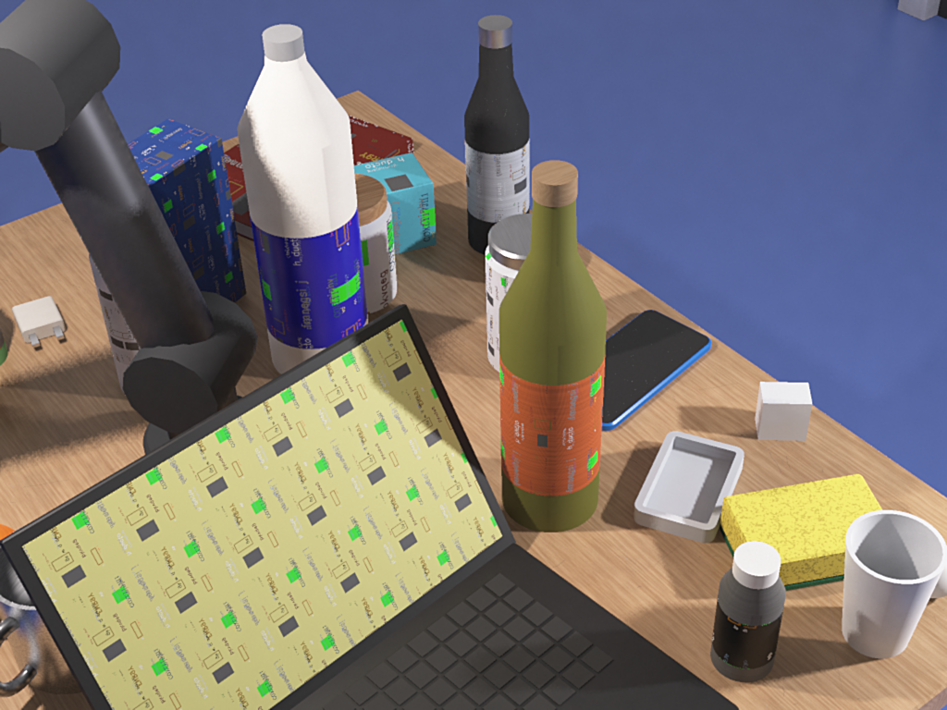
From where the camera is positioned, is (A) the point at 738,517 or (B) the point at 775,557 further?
(A) the point at 738,517

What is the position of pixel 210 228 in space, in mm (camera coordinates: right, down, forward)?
(-233, -112, 1242)

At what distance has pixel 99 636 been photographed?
0.873 m

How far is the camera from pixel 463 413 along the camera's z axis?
118.6 cm

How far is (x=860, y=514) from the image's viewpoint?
1038 mm

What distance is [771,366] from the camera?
262.0 cm

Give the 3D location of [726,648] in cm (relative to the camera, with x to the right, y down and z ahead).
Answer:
(17.2, 19.9, 95.4)

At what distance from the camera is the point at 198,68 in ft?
11.687

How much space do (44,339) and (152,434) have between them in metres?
0.217

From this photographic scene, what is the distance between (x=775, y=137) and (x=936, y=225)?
0.459m

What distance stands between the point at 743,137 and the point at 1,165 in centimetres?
170.9

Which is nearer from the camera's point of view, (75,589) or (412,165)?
(75,589)

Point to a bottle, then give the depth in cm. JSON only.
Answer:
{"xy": [301, 204], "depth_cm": 110.0}

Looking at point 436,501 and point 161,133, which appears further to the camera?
point 161,133

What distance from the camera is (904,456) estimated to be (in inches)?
95.62

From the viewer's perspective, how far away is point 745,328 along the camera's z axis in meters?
2.708

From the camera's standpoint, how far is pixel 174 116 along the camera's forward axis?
338.0 cm

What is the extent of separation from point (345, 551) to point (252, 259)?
0.470 m
